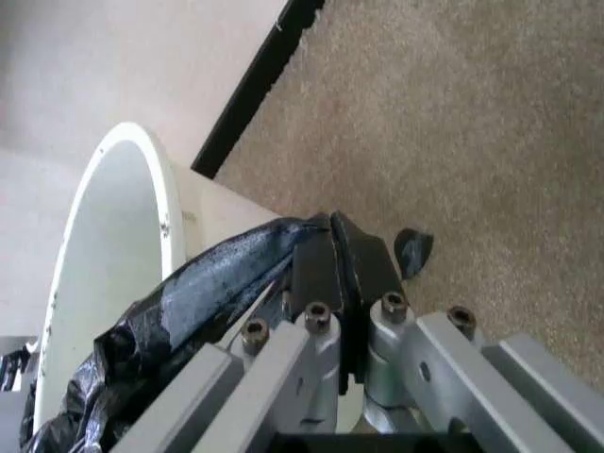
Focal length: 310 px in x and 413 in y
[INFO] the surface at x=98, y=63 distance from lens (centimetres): 42.4
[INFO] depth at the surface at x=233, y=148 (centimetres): 60.3
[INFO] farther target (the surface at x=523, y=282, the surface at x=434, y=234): surface at x=434, y=234
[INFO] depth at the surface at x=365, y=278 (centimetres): 10.3
